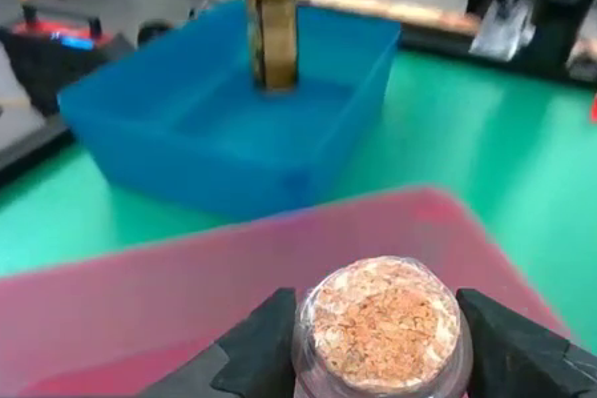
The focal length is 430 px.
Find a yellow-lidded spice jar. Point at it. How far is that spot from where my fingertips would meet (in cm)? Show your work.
Where the fingertips would meet: at (380, 307), depth: about 11.0 cm
Yellow-lidded spice jar: at (281, 33), depth: about 40.0 cm
Ahead = object depth - fingertip depth = 40.0 - 11.0 = 29.0 cm
Right of the fingertips: about -6.5 cm
Down from the fingertips: about -20.4 cm
Straight-line distance = sqrt(ahead^2 + right^2 + down^2) = sqrt(29.0^2 + (-6.5)^2 + (-20.4)^2) = 36.0 cm
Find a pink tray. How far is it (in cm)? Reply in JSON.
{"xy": [84, 328], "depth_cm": 21.3}
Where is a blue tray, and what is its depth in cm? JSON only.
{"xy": [193, 125], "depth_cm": 38.9}
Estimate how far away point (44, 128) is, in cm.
35.6
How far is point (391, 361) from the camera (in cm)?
7.9
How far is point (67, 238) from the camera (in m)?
0.287
